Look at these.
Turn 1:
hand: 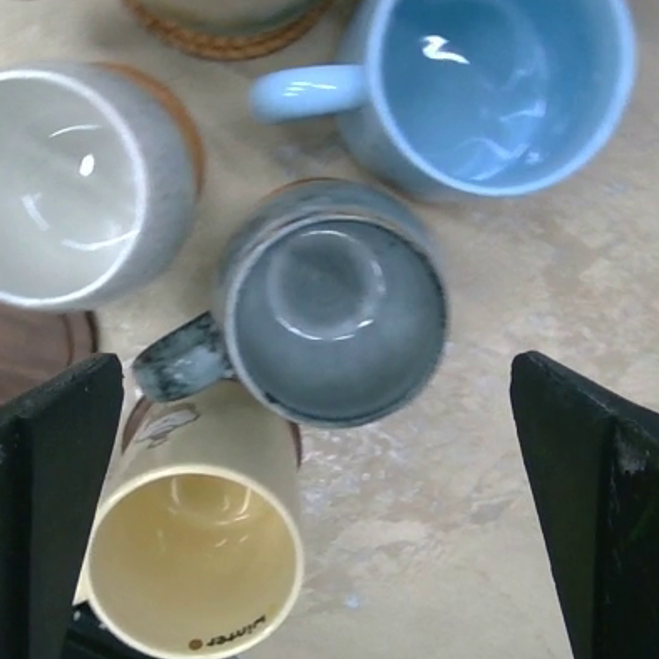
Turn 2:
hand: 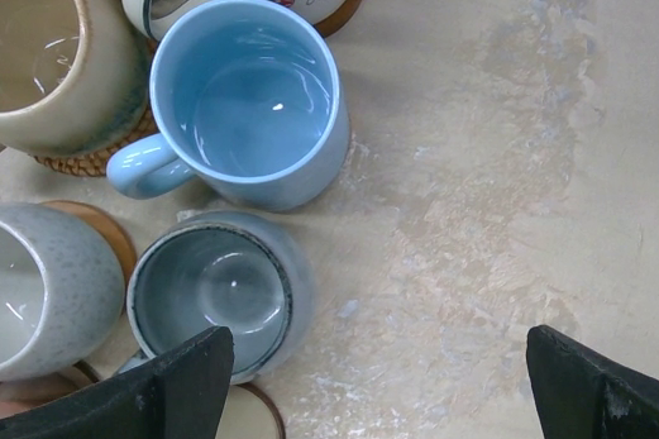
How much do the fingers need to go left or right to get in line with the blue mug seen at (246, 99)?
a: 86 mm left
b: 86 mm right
a
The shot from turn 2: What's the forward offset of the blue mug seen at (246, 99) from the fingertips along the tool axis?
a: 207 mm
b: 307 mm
a
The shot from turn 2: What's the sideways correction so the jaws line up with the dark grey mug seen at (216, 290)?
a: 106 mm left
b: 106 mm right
a
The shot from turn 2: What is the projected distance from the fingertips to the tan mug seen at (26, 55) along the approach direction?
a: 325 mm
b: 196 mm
b
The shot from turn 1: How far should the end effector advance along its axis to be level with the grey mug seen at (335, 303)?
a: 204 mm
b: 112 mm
b
